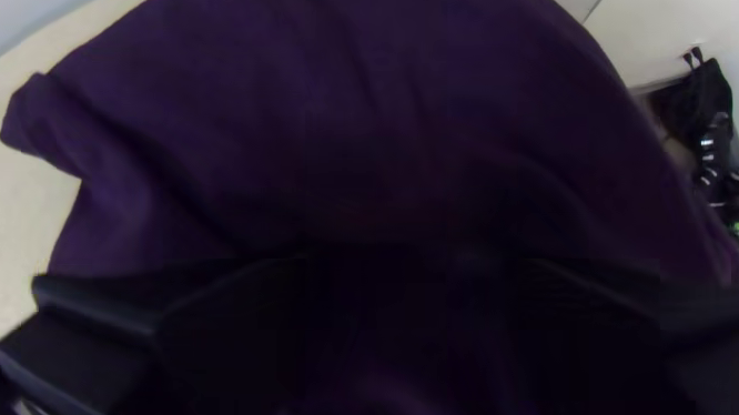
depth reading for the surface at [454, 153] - 0.092 metres.
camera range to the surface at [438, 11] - 0.092 metres.
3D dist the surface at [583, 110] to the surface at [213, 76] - 0.100 metres.
